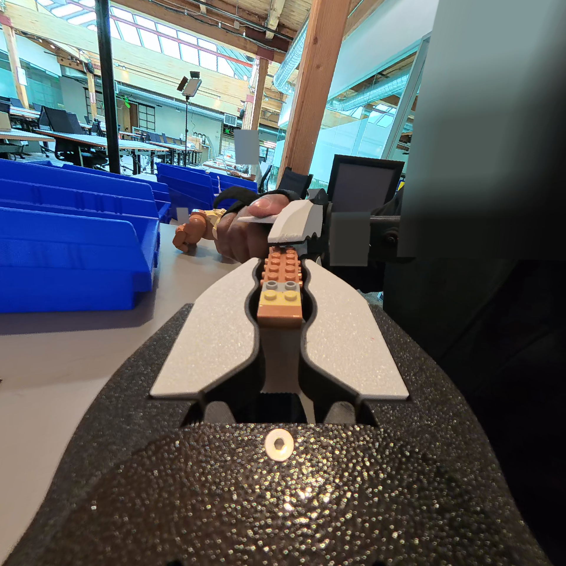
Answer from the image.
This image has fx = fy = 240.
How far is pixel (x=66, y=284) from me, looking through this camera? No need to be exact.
0.22m

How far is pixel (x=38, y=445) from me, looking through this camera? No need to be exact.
0.14m

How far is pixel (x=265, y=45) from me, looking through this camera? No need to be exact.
4.48m

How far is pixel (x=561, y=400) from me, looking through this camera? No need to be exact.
0.15m

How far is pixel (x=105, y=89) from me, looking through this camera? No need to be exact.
1.08m

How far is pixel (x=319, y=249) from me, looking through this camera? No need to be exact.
0.23m

